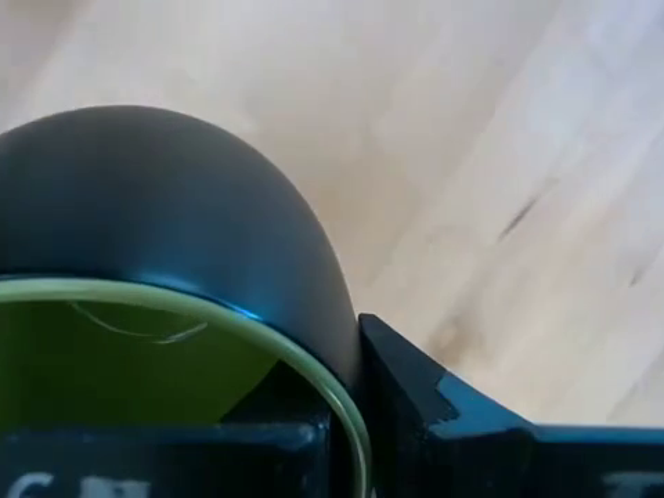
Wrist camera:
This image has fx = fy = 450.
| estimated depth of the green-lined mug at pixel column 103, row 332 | 13.8 cm |
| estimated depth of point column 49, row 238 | 5.9 cm |
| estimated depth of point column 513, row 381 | 28.5 cm |
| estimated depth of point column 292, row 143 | 22.5 cm |
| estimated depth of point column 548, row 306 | 27.8 cm |
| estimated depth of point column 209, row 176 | 8.2 cm |
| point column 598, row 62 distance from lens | 25.0 cm |
